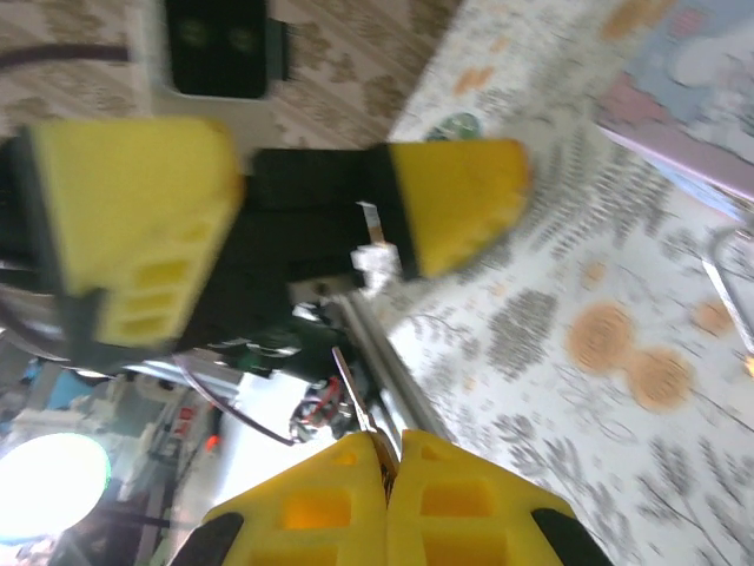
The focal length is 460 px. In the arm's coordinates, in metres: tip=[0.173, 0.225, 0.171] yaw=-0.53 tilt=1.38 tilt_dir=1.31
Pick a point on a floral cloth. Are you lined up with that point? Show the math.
Floral cloth: at (613, 389)
Going straight down, the gripper lands: below the image
Error right in the image ≈ -0.021 m
Error up in the image ≈ 0.086 m
Image right, in the arm's axes = (cos(yaw), sin(yaw)) = (cos(-0.53), sin(-0.53)) = (0.863, -0.506)
Image up, in the arm's axes = (-sin(yaw), cos(yaw)) = (0.506, 0.863)
Move = error right × image right + error up × image up = -0.021 × (0.863, -0.506) + 0.086 × (0.506, 0.863) = (0.025, 0.085) m
New position = tip + move = (0.173, 0.225) + (0.025, 0.085) = (0.198, 0.310) m
Length of the move = √(0.025² + 0.085²) = 0.089 m
Lined up (within 0.02 m)? 0.089 ≥ 0.02, so no
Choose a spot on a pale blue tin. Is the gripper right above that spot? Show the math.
Pale blue tin: at (695, 94)
Going straight down, the gripper lands: below the image
Error right in the image ≈ 0.087 m
Error up in the image ≈ 0.127 m
Image right, in the arm's axes = (cos(yaw), sin(yaw)) = (cos(-0.53), sin(-0.53)) = (0.863, -0.506)
Image up, in the arm's axes = (-sin(yaw), cos(yaw)) = (0.506, 0.863)
Move = error right × image right + error up × image up = 0.087 × (0.863, -0.506) + 0.127 × (0.506, 0.863) = (0.139, 0.066) m
New position = tip + move = (0.173, 0.225) + (0.139, 0.066) = (0.312, 0.291) m
Length of the move = √(0.139² + 0.066²) = 0.154 m
Lined up (within 0.02 m)? 0.154 ≥ 0.02, so no
